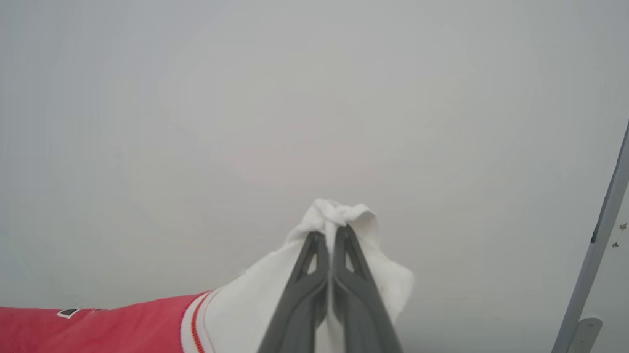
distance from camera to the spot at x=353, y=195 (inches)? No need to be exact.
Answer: It's roughly 20 inches from the lens.
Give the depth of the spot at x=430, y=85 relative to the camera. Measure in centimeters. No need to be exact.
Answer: Estimated at 40 centimeters.
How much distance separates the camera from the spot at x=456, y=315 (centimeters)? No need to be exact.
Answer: Close to 56 centimeters.
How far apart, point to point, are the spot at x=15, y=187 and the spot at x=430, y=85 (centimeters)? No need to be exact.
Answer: Just about 85 centimeters.
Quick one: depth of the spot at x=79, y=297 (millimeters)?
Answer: Somewhere near 783 millimeters.
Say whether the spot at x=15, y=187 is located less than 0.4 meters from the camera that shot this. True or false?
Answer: false
